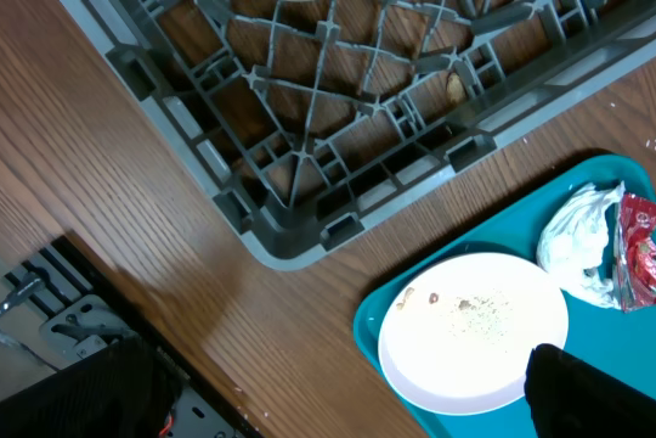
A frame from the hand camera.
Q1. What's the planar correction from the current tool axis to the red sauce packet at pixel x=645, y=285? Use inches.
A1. 11.6 in right / 5.9 in down

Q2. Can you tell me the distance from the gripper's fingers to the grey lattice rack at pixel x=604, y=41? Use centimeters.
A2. Around 29.3 cm

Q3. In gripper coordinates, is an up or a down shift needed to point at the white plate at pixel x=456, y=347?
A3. Down

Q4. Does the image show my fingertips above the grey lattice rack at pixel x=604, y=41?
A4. No

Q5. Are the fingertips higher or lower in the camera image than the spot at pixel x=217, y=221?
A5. Lower

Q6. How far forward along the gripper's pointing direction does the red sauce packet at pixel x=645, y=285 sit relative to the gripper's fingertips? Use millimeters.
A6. Around 241 mm

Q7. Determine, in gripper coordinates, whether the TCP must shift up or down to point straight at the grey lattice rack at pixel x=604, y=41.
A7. Up

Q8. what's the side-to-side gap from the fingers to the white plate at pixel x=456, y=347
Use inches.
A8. 4.7 in right

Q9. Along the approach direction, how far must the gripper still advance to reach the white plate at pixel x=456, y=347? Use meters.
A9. Around 0.233 m

